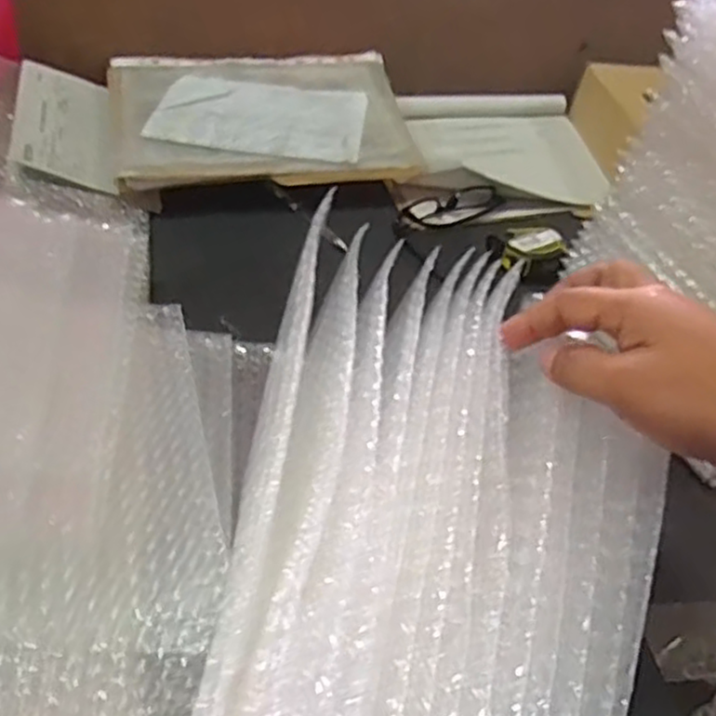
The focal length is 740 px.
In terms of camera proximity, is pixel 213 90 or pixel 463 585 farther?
pixel 213 90

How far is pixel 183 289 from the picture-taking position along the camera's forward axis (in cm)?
63.4

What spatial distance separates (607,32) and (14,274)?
76.3cm

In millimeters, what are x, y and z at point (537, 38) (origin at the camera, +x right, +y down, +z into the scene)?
(233, -414, 956)

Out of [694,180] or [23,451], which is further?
[694,180]

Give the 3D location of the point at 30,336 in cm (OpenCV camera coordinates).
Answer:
(-21.1, -1.4, 47.6)

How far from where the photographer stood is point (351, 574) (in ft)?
0.789

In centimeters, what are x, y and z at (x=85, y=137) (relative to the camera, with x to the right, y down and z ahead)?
(-26.9, -21.8, 72.9)

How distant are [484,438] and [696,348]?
8.8 centimetres

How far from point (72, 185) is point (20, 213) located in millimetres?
136

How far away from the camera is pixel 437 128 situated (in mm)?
867

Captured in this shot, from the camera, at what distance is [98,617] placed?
38.5cm

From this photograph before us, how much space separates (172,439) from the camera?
47.9 cm

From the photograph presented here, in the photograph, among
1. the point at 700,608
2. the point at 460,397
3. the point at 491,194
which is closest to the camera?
the point at 460,397

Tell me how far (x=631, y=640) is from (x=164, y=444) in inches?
12.17

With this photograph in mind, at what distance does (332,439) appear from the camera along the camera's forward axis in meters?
0.277

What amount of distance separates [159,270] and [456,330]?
1.256 feet

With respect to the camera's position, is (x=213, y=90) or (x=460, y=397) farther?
(x=213, y=90)

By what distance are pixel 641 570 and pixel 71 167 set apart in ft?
1.978

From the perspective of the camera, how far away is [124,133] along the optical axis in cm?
72.9

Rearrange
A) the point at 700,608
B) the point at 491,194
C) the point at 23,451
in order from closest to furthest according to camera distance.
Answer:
the point at 23,451
the point at 700,608
the point at 491,194

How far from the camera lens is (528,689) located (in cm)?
23.5

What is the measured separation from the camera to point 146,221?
2.289 feet
